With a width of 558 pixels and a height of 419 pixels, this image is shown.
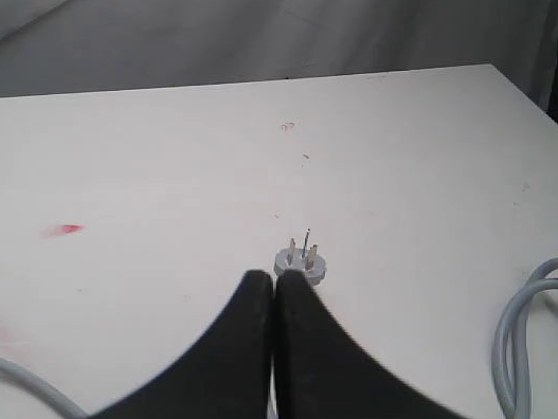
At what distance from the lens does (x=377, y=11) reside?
36.60 inches

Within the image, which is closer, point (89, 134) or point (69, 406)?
point (69, 406)

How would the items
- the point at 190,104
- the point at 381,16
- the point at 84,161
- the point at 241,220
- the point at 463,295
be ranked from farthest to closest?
the point at 381,16
the point at 190,104
the point at 84,161
the point at 241,220
the point at 463,295

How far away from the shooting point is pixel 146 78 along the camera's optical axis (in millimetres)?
963

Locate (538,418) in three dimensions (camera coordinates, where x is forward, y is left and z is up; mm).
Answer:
(299, -143, -115)

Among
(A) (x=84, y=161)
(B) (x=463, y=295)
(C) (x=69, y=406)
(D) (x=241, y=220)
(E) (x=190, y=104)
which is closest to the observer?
(C) (x=69, y=406)

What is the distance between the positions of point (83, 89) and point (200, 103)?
0.438 metres

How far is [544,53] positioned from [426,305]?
32.85 inches

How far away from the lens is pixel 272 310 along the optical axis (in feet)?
0.326

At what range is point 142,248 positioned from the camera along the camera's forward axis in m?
0.421

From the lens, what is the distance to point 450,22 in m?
0.955

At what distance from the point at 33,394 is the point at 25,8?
75.2 cm

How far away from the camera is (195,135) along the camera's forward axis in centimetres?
56.4

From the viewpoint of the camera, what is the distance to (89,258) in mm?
412

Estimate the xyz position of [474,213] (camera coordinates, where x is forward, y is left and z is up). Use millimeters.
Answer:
(443, -163, -3)

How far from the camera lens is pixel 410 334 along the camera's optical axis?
1.136ft

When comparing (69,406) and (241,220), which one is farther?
(241,220)

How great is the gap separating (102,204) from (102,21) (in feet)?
1.807

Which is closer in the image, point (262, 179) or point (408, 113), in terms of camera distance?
point (262, 179)

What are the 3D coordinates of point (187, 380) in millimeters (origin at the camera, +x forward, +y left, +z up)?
(71, 12, -23)

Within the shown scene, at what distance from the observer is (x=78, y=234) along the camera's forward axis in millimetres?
437

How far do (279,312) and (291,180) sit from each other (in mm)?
395

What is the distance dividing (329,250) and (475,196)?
0.147 meters
